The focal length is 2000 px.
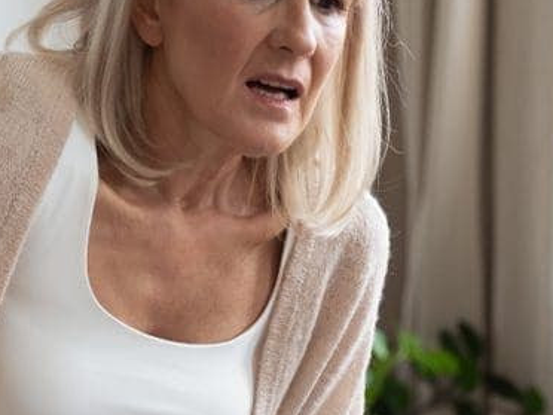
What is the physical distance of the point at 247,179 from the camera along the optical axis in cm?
165

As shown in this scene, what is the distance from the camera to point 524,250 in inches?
113

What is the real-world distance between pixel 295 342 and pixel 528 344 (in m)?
1.31

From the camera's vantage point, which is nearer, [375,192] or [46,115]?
[46,115]

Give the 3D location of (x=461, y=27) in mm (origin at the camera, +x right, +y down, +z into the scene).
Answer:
(268, -261, 2912)

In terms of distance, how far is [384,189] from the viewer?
3.15 m

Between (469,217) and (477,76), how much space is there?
0.21 meters

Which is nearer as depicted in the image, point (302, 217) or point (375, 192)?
point (302, 217)

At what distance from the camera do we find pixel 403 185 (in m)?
3.15

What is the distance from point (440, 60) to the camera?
2936mm

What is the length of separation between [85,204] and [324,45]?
223mm

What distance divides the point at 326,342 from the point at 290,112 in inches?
8.5

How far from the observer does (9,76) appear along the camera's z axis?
59.4 inches

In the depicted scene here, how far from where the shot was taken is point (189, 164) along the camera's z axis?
158cm

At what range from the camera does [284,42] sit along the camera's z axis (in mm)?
1504

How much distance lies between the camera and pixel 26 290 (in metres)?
1.46

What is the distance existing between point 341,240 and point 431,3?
4.72 feet

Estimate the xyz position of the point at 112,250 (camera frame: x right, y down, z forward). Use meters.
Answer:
(-0.13, 0.03, 1.53)

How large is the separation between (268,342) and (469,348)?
1.33m

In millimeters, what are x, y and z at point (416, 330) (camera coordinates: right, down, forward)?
(211, 185, 3004)

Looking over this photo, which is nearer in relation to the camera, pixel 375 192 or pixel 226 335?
pixel 226 335
